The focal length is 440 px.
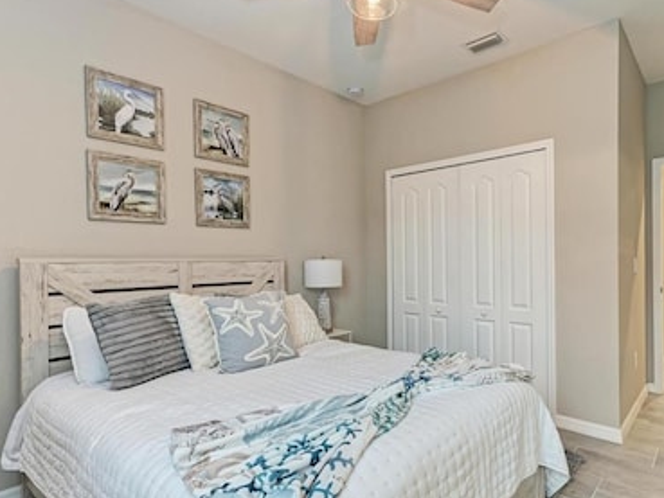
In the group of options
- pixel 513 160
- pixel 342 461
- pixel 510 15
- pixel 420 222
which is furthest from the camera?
pixel 420 222

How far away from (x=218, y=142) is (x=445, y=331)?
2.34 m

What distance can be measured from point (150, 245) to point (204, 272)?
1.21 ft

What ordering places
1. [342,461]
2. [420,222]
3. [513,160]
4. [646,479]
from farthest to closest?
[420,222], [513,160], [646,479], [342,461]

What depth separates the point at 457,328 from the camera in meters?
3.59

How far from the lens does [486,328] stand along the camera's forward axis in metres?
3.38

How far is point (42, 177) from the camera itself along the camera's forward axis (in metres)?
2.64

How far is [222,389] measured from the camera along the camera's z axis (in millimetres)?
2081

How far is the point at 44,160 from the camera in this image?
2647 millimetres

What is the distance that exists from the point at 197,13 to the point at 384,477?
9.65 feet

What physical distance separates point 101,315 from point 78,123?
3.78 feet

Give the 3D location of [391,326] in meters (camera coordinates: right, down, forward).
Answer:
(0.60, 0.74, 4.14)

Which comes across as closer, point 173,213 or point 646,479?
point 646,479

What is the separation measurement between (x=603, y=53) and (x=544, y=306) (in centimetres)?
178

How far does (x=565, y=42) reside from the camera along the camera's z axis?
9.52 ft

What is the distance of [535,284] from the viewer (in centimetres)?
308

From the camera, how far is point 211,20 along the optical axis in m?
3.04

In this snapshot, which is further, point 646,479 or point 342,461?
point 646,479

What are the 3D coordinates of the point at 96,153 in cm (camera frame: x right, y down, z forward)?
(-133, -55, 280)

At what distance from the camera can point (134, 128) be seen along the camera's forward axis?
116 inches

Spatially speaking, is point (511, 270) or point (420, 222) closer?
point (511, 270)

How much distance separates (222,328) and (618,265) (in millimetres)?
2523

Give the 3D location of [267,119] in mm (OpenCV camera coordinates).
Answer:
(-474, -1028, 3620)
